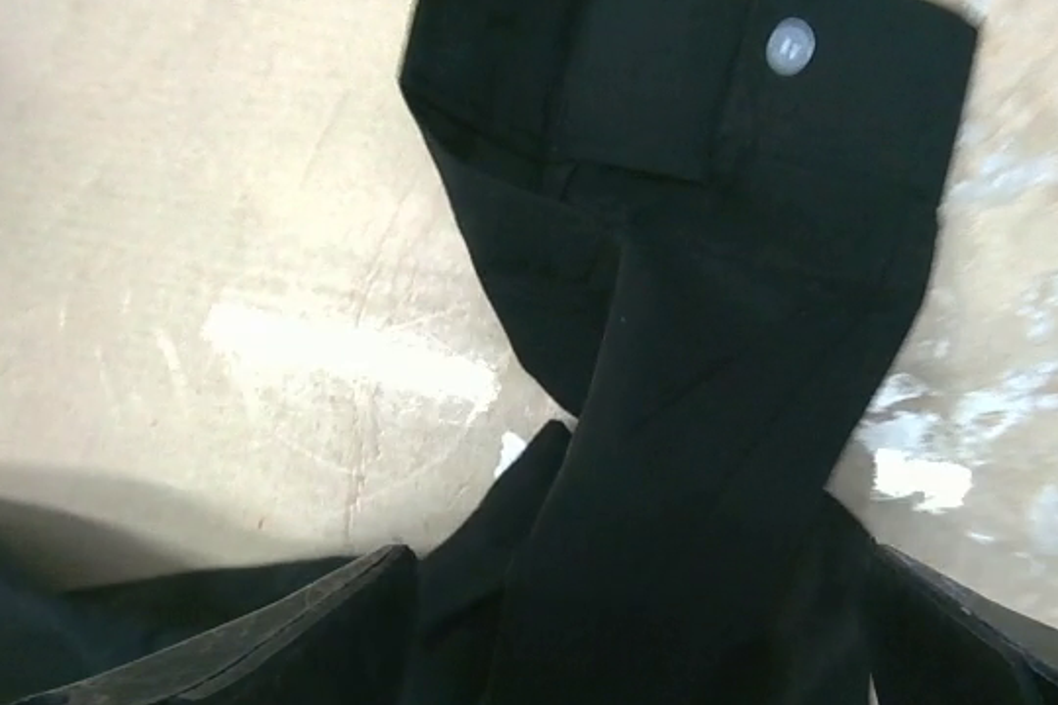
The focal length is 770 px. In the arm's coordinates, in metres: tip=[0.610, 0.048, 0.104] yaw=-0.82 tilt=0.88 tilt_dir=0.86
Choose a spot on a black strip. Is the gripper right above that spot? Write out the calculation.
Black strip: pixel (686, 439)
Spot straight below the gripper: (664, 537)
Offset right in the image ≈ 0.005 m
Offset up in the image ≈ 0.026 m
Image right, in the arm's axes = (cos(yaw), sin(yaw)) = (cos(-0.82), sin(-0.82)) = (0.682, -0.731)
Image up, in the arm's axes = (-sin(yaw), cos(yaw)) = (0.731, 0.682)
Move = offset right · image right + offset up · image up = 0.005 · (0.682, -0.731) + 0.026 · (0.731, 0.682) = (0.022, 0.014) m
Goal = tip + move = (0.610, 0.048) + (0.022, 0.014) = (0.632, 0.062) m
Distance to move = √(0.022² + 0.014²) = 0.026 m
Lined up (within 0.02 m)? 0.026 ≥ 0.02, so no
